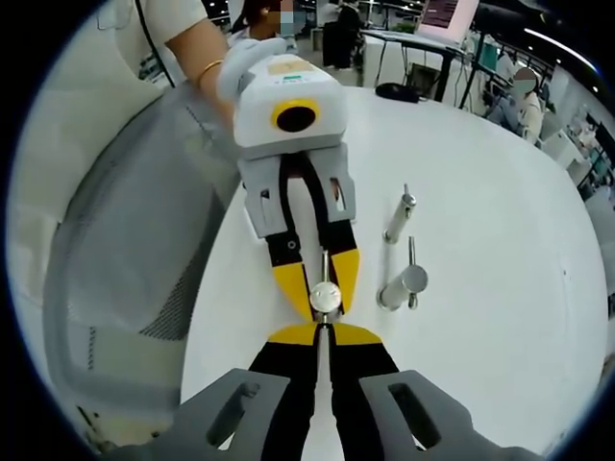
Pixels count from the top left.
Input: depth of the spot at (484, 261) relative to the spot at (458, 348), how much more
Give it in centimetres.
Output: 4.2 cm
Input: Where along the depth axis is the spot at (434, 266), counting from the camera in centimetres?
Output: 18.7 cm
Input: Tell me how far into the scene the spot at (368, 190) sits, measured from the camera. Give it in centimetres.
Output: 24.0 cm
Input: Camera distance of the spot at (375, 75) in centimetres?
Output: 151.7 cm
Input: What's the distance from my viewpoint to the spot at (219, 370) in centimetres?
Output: 14.4 cm
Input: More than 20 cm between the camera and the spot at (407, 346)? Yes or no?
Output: no
